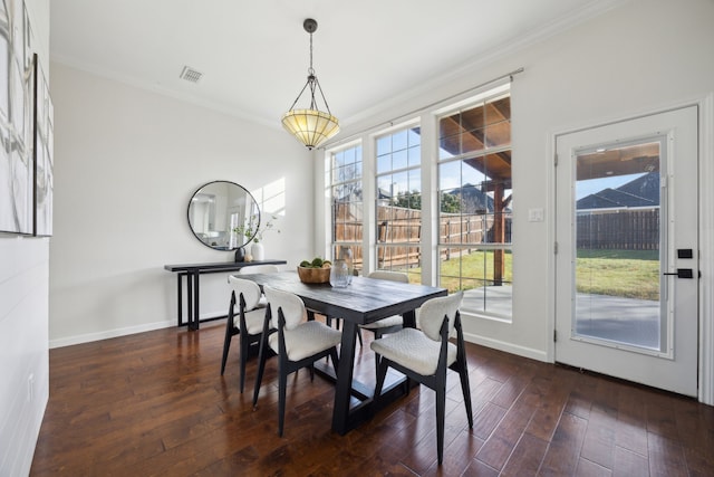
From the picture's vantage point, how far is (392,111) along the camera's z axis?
4.04m

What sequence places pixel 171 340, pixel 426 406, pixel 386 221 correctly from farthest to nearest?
pixel 386 221
pixel 171 340
pixel 426 406

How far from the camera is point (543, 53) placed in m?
2.69

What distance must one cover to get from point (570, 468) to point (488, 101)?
3244 millimetres

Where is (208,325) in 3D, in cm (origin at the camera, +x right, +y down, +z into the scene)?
(-195, 114, 377)

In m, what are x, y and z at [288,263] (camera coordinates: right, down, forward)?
(-1.17, 0.42, 4.91)

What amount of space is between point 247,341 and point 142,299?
7.29 feet

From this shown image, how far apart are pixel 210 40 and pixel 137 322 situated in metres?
3.25

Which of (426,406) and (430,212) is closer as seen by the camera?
(426,406)

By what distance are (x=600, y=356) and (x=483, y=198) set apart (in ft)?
5.76

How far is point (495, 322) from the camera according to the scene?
3.00 m

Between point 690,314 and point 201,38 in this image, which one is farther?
point 201,38

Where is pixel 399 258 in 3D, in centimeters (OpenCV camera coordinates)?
(62, 29, 413)

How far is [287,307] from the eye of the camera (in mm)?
1765

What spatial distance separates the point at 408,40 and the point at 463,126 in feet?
3.72

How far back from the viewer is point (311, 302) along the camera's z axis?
1940 millimetres

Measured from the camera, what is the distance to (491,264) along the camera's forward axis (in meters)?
3.17

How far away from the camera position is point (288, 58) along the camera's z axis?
10.1 ft

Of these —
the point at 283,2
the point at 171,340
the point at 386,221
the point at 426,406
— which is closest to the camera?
the point at 426,406

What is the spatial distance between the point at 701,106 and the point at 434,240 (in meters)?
2.35

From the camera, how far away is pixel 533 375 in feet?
7.93

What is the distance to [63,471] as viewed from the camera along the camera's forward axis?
1431 millimetres
